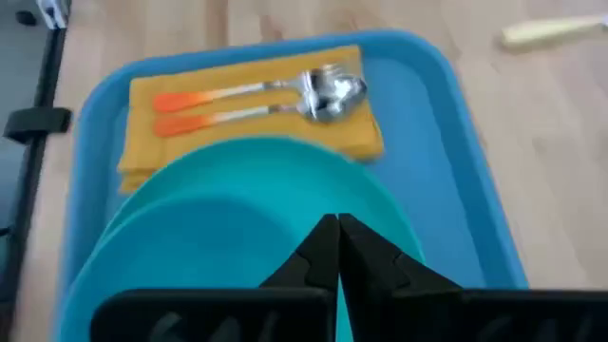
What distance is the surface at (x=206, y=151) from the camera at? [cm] Depth: 22.7 centimetres.
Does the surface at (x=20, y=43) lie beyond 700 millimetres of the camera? no
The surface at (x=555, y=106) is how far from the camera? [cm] The camera is 28.9 centimetres from the surface at (x=555, y=106).
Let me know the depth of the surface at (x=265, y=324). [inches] Close to 1.4 inches.
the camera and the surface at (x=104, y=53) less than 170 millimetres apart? no
